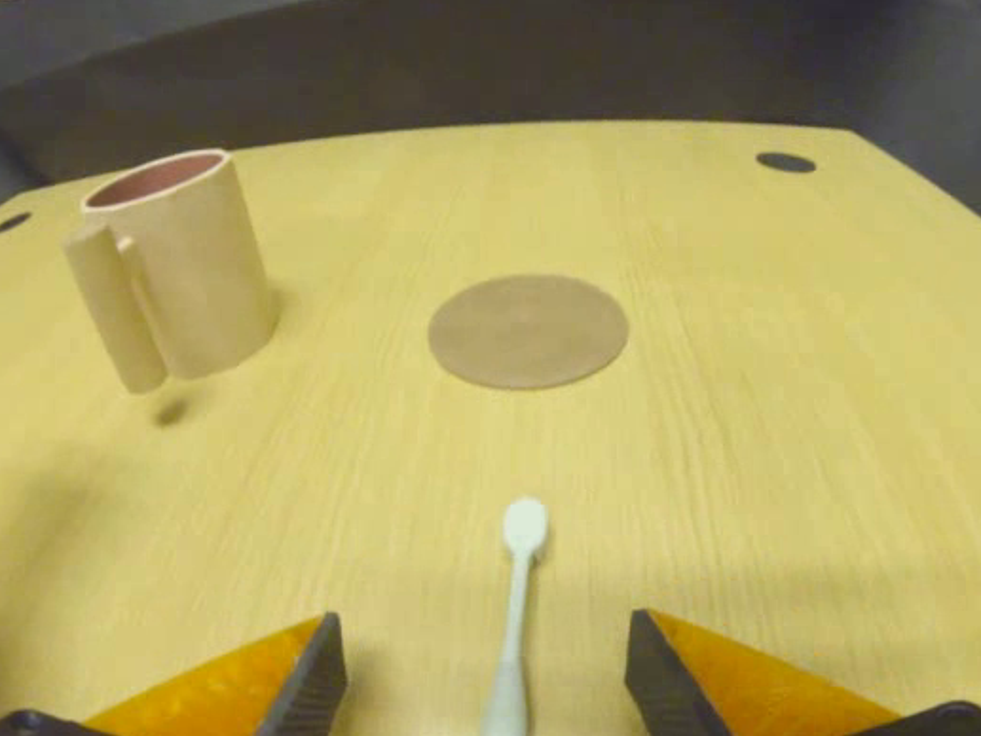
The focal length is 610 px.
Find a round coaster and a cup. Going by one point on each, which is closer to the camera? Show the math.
Round coaster: pixel (526, 331), depth ≈ 28.2 cm
Cup: pixel (164, 249), depth ≈ 22.8 cm
Comparison: 22.8 < 28.2
Closer: cup
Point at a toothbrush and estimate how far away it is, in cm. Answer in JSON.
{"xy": [501, 723], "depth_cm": 12.9}
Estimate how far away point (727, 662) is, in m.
0.108
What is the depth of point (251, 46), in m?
0.551
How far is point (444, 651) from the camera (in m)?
0.156
